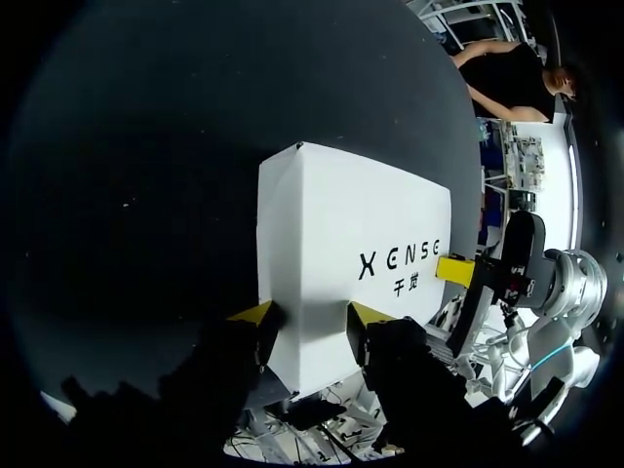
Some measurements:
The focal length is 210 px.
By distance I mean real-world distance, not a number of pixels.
The spot at pixel [182, 203] and the spot at pixel [173, 126] sit about 44mm from each other.
The spot at pixel [290, 367] sits 99mm from the camera.
Measured from the camera, the spot at pixel [182, 203] is 93mm away.
Out of the spot at pixel [404, 195] and the spot at pixel [482, 144], the one further from the camera is the spot at pixel [482, 144].
In this image, the depth of the spot at pixel [173, 126] is roughly 82mm.
